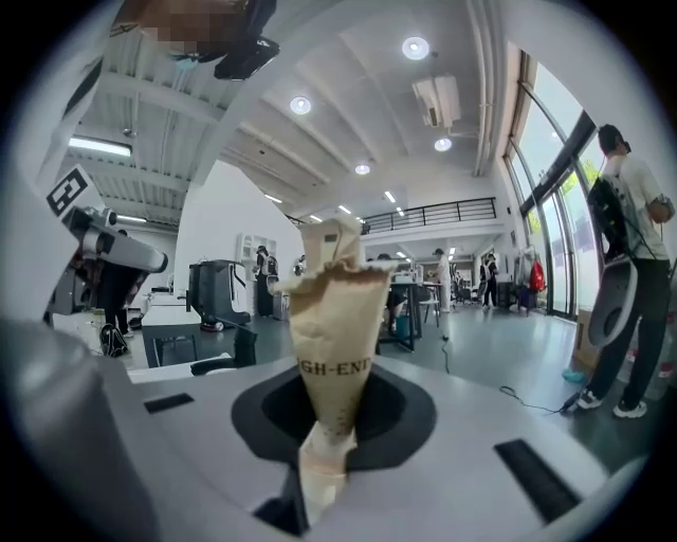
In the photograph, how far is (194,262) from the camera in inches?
98.20

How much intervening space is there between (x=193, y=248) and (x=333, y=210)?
7.287 m

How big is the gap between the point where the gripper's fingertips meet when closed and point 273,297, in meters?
3.719

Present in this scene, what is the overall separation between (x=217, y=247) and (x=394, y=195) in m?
7.165

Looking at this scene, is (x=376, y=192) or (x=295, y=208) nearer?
(x=376, y=192)

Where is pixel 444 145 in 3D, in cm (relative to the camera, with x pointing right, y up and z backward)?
(320.7, 391.1, -366.8)

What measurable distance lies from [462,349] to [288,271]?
174.92 inches

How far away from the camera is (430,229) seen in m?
5.239

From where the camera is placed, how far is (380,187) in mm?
6585

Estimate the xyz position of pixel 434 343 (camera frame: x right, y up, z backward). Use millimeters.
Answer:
(1150, -894, -1720)

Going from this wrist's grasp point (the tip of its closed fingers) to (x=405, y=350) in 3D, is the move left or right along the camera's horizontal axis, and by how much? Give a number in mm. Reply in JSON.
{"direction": "right", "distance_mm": 719}

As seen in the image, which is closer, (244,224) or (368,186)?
(244,224)

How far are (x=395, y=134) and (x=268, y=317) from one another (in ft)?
23.661

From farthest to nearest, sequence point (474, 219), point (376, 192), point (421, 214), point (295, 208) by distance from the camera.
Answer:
point (295, 208)
point (376, 192)
point (421, 214)
point (474, 219)

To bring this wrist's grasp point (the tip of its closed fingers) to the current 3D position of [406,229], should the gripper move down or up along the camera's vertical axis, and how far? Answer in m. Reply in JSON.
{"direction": "up", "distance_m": 1.669}

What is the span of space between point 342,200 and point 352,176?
4.269ft

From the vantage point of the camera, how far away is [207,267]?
6.736ft

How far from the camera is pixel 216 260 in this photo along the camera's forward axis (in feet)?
6.972

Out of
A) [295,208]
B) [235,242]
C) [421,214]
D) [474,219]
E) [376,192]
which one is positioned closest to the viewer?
[235,242]

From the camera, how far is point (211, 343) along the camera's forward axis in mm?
1520

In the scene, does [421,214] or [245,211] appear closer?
[245,211]

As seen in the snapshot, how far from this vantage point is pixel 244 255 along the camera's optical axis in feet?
11.390

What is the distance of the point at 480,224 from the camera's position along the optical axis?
4274 millimetres

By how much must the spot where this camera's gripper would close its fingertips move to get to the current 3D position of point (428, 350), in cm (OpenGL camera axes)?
(98.0, -83.2, -143.4)

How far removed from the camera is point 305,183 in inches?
296.91

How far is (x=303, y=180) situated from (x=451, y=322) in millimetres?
8316

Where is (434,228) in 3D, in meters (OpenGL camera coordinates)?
(3.325, 1.554, -5.154)
